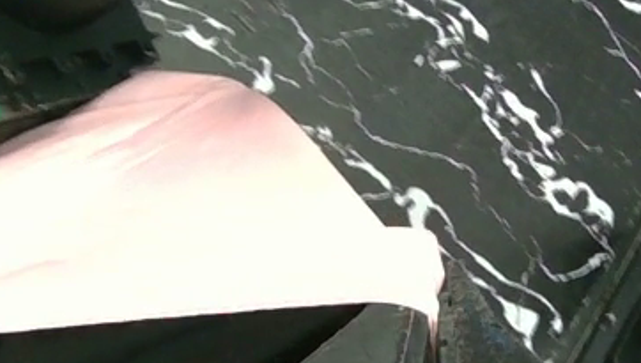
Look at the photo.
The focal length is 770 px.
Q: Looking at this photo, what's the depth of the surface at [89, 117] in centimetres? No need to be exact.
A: 30 centimetres.
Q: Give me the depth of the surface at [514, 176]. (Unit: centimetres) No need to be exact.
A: 40 centimetres.
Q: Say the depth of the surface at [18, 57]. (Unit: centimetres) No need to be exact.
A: 28 centimetres.
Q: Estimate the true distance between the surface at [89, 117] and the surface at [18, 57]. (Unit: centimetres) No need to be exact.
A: 3 centimetres.
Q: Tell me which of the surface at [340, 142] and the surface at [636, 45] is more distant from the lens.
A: The surface at [636, 45].
